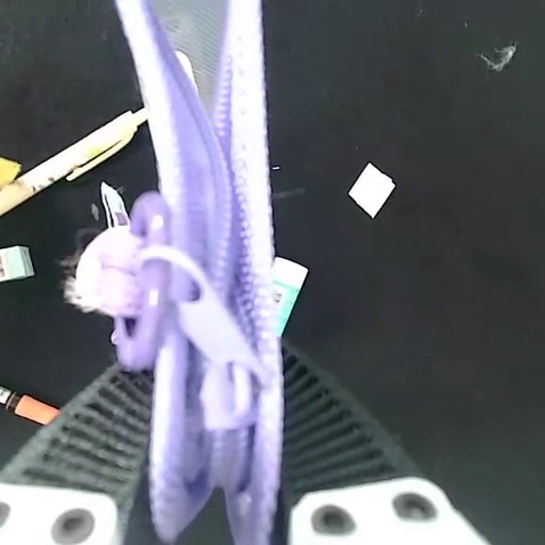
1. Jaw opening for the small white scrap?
Maybe 0.022 meters.
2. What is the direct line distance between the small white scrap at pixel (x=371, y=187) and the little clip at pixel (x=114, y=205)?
Straight line: 0.152 meters.
